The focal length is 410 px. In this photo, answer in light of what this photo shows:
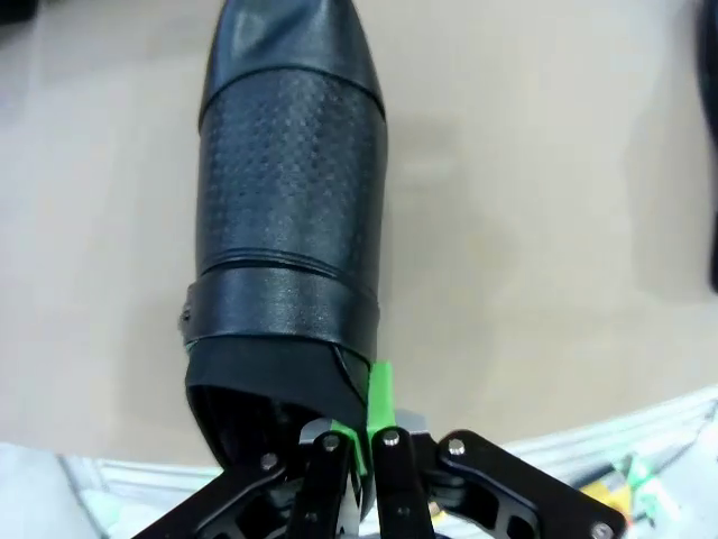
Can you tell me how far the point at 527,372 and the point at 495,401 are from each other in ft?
0.104

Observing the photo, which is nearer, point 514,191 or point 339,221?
point 339,221

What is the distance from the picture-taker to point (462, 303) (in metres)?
0.255

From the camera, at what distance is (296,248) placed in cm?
12.7

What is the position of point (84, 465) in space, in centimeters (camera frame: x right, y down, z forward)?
(-40.4, 27.6, 45.4)

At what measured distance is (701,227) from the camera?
0.245 m

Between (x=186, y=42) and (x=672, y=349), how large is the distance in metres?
0.431

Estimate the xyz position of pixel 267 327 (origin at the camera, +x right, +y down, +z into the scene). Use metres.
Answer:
(-0.028, 0.015, 0.119)

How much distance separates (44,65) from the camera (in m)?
0.200

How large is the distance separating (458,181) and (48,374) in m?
0.348

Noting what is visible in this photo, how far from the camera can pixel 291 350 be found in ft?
0.389

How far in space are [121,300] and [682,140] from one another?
424 millimetres

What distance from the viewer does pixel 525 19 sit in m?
0.206

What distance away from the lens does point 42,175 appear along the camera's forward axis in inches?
8.75

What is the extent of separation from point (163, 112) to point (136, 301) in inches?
4.95

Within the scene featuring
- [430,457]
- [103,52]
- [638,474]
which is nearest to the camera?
[430,457]

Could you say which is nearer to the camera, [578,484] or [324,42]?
[324,42]

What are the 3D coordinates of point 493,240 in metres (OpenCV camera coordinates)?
(0.082, -0.022, 0.245)

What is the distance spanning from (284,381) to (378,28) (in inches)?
7.89

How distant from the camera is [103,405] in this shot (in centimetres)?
27.1

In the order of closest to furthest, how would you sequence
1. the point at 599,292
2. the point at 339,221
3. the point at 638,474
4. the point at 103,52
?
the point at 339,221 < the point at 103,52 < the point at 599,292 < the point at 638,474

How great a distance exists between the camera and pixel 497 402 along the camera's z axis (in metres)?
0.277

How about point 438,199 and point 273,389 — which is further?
point 438,199
